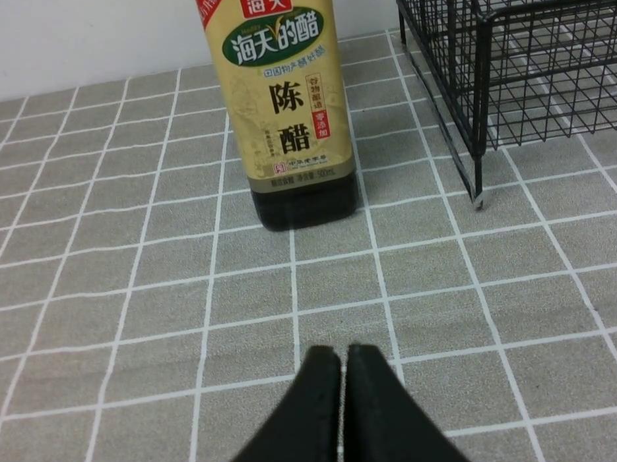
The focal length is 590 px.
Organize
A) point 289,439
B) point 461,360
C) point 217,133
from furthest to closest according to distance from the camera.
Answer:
point 217,133 → point 461,360 → point 289,439

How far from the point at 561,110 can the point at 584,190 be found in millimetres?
92

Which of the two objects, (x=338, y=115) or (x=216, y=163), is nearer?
(x=338, y=115)

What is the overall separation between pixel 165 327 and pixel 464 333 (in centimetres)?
16.8

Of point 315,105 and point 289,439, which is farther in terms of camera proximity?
point 315,105

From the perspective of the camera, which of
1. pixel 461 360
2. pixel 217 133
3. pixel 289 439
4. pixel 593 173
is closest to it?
pixel 289 439

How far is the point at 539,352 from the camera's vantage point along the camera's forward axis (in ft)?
0.965

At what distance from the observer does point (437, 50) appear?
1.524 ft

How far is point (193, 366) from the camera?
0.323 meters

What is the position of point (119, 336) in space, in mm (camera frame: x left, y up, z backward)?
(108, -61, -347)

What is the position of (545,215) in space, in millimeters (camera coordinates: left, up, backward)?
(-146, 9, -364)

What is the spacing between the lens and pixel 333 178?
373 millimetres

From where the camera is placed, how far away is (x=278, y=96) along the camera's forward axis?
1.095ft

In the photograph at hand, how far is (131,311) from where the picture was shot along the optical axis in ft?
1.182

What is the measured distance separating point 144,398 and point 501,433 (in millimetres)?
178

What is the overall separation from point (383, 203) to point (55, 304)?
217mm

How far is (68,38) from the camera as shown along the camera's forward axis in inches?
21.50

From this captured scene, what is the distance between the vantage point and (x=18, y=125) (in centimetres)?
55.1

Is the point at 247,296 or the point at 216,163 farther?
the point at 216,163

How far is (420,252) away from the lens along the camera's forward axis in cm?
35.9

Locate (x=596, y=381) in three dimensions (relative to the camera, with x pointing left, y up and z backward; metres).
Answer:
(-0.136, -0.071, -0.278)

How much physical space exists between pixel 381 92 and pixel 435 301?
0.235m

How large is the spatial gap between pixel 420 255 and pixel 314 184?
0.261ft
